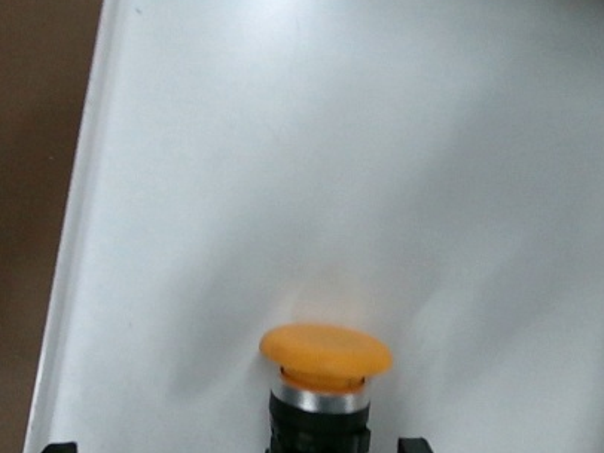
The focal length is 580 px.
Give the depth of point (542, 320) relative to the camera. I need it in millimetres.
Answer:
233
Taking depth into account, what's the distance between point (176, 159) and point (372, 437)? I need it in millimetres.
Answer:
136
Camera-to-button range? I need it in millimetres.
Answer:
188
